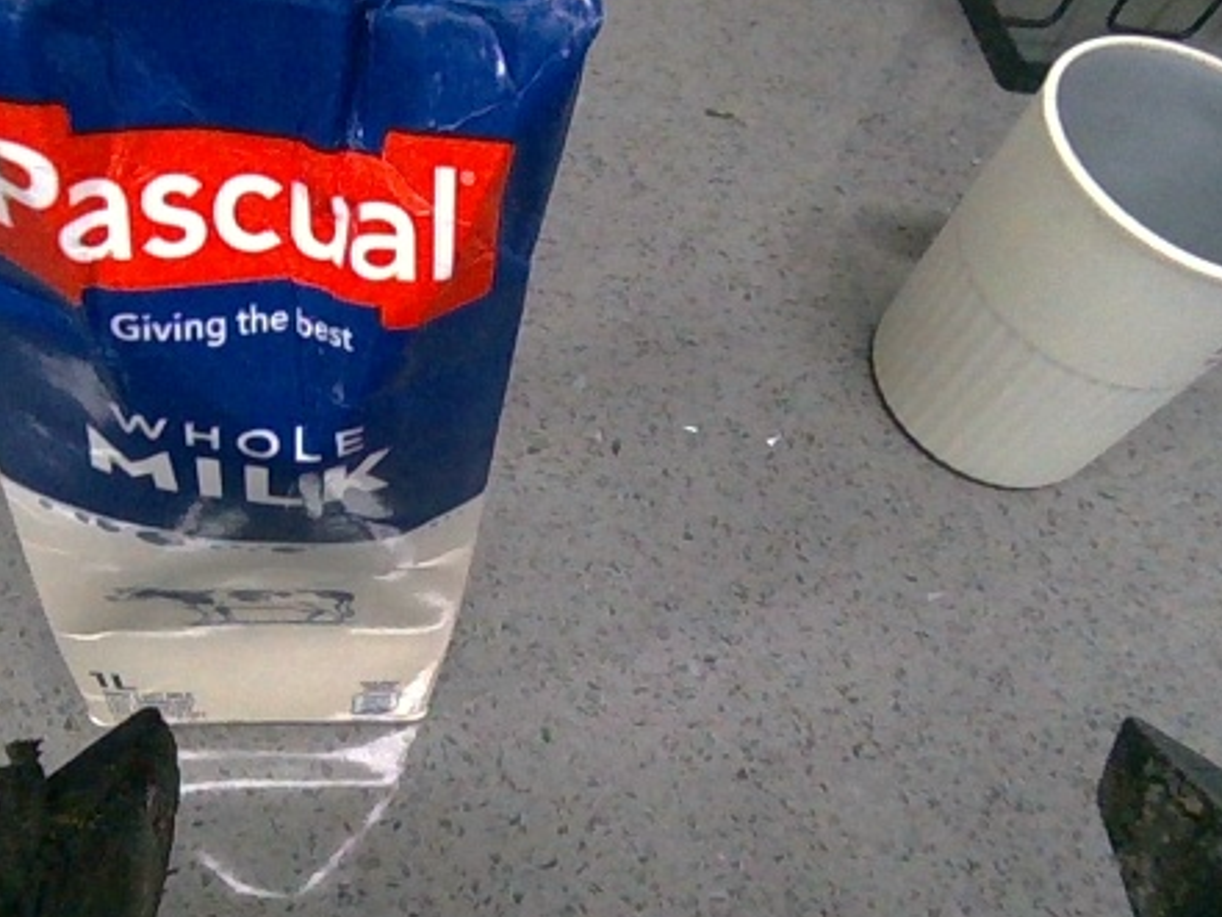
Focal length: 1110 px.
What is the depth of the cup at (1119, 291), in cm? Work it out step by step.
True span: about 7.7 cm
Endpoints: (1004, 142), (1190, 383)
Apparent span = sqrt((1190 - 1004)^2 + (383 - 142)^2) = 304 px
Distance = focal length * true span / apparent span = 1110 * 7.7 / 304 = 28.1 cm
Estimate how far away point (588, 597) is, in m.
0.282
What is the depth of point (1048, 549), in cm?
32.2
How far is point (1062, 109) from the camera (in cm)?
28.6
